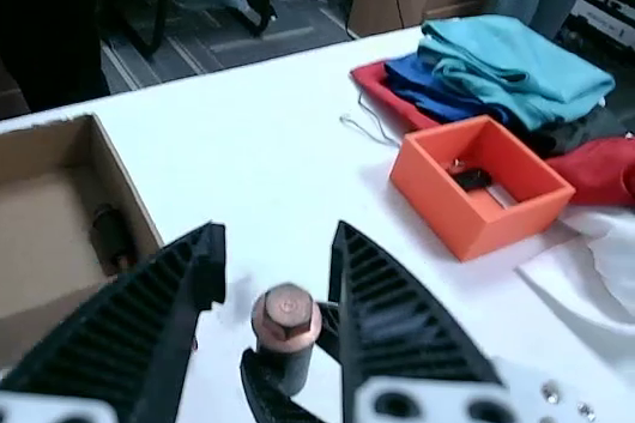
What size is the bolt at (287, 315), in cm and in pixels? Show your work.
Real size ≈ 1.7 cm
Edges: (287, 283), (287, 339)
Size in pixels = 339 - 283 = 56 px
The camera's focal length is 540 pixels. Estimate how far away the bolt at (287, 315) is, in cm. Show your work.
Depth = focal length · real size / size in pixels = 540 · 1.7 / 56 = 16.4 cm
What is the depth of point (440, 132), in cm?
47.5
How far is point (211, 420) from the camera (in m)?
0.317
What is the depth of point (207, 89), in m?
0.552
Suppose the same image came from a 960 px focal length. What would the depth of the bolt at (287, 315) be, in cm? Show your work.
Depth = focal length · real size / size in pixels = 960 · 1.7 / 56 = 29.1 cm
